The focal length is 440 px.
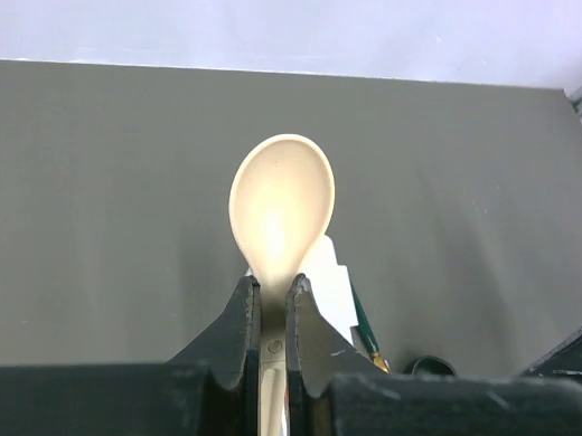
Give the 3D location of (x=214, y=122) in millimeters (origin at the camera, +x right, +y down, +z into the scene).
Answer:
(-80, -99, 453)

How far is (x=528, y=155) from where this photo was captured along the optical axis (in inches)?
23.04

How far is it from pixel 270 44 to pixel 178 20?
10.2 centimetres

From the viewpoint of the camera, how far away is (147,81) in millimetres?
452

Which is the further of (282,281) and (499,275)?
(499,275)

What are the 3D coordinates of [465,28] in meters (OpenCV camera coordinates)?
(0.202, -0.220, 0.521)

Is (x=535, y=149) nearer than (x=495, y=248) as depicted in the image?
No

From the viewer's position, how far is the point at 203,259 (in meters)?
0.38

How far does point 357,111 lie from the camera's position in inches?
20.65

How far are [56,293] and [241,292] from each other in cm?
27.3

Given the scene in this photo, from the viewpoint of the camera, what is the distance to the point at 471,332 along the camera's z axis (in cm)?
43.5

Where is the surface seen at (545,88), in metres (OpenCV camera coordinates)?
(0.378, -0.191, 0.666)

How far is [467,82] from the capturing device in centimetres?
61.3

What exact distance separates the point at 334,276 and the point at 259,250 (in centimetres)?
16.6

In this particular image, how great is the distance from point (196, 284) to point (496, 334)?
30.3 centimetres

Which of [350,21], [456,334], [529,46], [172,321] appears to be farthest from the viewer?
[529,46]

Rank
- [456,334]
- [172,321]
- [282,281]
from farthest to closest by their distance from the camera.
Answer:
[456,334], [172,321], [282,281]

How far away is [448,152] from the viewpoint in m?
0.54

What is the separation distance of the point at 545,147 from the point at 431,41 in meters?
0.23

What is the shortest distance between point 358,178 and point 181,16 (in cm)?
24.1

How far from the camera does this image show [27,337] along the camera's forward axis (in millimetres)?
314

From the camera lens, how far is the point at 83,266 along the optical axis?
34.9 cm
